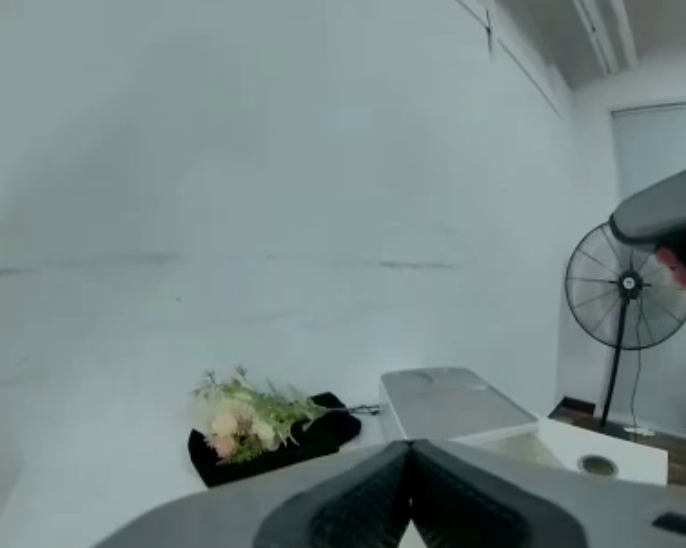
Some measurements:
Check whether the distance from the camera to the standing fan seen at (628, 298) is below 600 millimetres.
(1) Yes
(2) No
(2)
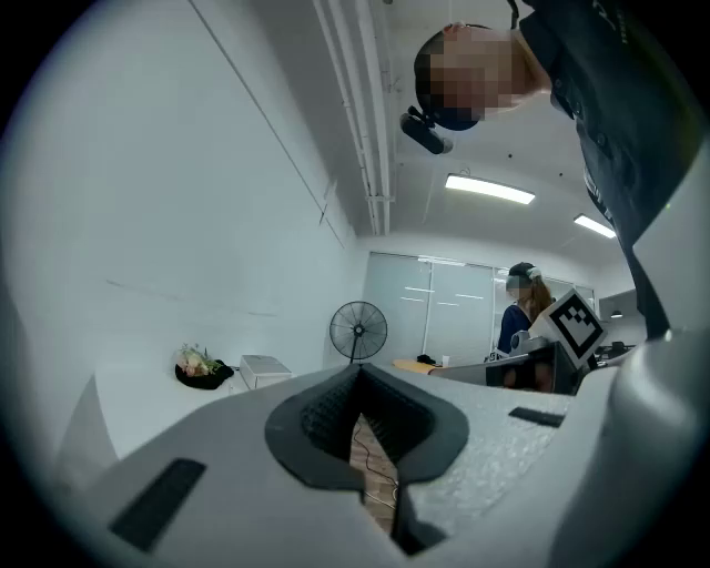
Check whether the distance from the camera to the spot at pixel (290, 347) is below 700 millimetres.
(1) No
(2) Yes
(1)
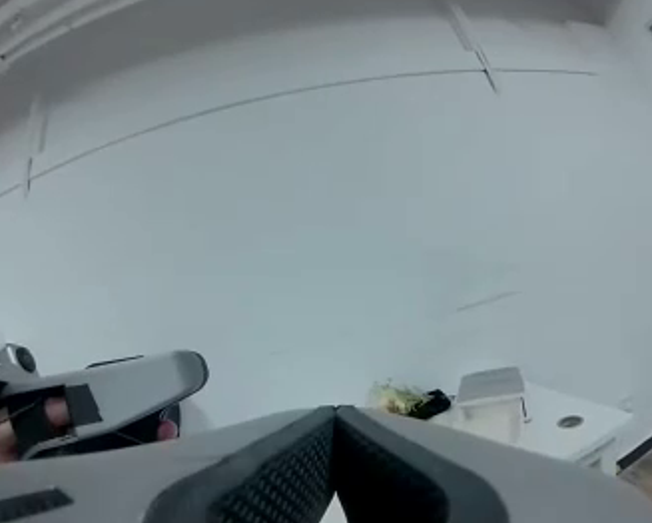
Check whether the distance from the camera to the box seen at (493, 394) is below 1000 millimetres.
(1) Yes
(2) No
(1)
